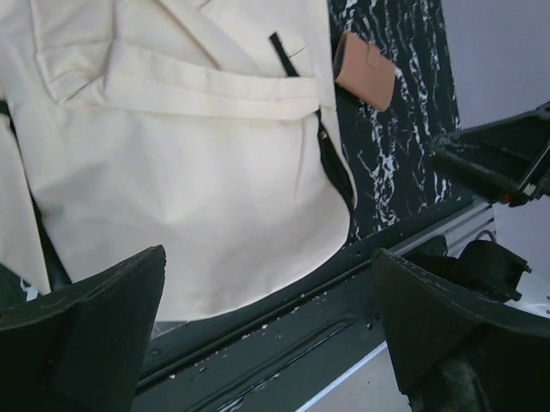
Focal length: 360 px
Along the viewing direction, how far away is pixel (453, 306), in mm?
=> 83 millimetres.
Along the viewing direction, how far away is pixel (208, 360), in mm?
=> 367 millimetres.
Along the viewing direction, how far away is pixel (157, 266), in mm?
=> 139 millimetres.
Along the viewing direction, how far away is pixel (515, 42), in mm?
=> 634 millimetres.
Along the viewing direction, how far away is pixel (353, 199), in mm?
=> 366 millimetres.
Along the viewing direction, how far away is pixel (500, 195), in mm?
=> 302 millimetres.
Measure how far pixel (345, 397) and pixel (157, 266) are from each other. (Unit: mm)
=> 442 millimetres.
